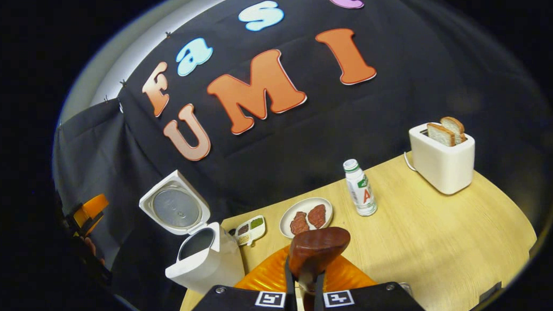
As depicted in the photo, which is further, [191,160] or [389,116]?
[191,160]

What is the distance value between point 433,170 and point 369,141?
35.1 centimetres

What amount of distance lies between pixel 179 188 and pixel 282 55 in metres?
0.68

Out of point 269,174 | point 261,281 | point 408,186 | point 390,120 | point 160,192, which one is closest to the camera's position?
point 261,281

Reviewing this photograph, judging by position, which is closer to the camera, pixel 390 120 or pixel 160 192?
pixel 160 192

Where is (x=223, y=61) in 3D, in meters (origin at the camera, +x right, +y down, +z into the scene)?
(-0.255, -0.481, 0.632)

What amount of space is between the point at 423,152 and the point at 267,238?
0.62m

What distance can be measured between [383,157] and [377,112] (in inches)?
9.02

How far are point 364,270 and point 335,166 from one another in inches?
20.86

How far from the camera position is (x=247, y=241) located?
57.8 cm

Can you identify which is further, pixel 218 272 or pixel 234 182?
pixel 234 182

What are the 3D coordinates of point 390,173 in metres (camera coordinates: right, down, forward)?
(0.423, 0.070, 0.531)

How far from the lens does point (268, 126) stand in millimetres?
723

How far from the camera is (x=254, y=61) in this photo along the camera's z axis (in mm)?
609

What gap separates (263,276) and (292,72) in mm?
694

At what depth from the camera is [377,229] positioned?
0.35 m

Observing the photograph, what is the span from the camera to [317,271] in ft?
0.26

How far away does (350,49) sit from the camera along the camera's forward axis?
501 mm

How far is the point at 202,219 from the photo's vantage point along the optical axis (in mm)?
582

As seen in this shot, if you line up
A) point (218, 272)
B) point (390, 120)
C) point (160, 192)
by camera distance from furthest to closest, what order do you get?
point (390, 120), point (160, 192), point (218, 272)

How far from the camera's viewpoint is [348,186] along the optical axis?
0.41 metres

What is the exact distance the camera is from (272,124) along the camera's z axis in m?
0.72

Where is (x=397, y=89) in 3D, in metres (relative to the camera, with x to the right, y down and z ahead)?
(0.468, -0.321, 0.515)
